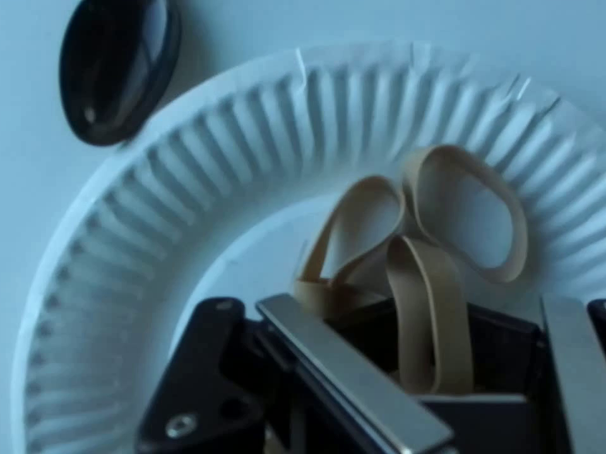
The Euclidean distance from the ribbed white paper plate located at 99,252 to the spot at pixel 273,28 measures 9cm.
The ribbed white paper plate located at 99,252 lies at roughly 15cm from the camera.
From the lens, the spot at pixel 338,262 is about 16cm away.
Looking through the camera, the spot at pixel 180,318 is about 16cm away.
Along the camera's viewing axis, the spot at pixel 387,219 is 15cm out.
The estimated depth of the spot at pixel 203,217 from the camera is 15cm.
